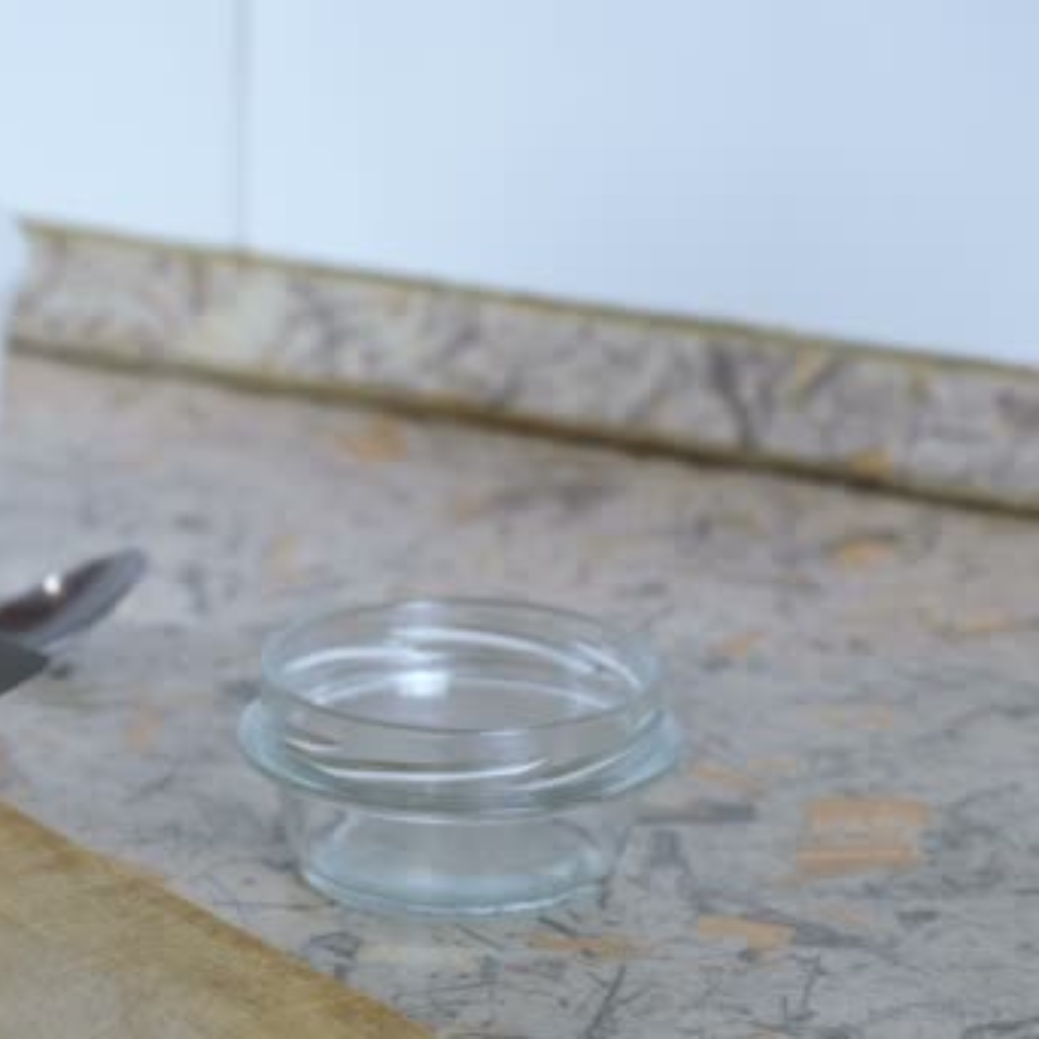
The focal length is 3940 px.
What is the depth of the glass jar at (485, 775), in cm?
82.4
